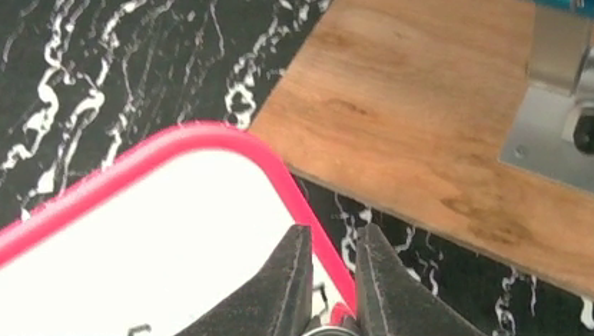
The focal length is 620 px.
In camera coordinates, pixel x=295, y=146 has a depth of 441 mm.
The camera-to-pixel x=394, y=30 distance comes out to 466 mm.
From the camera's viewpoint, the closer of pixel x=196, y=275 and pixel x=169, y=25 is pixel x=196, y=275.
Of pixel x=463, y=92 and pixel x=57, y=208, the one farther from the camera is pixel x=463, y=92.
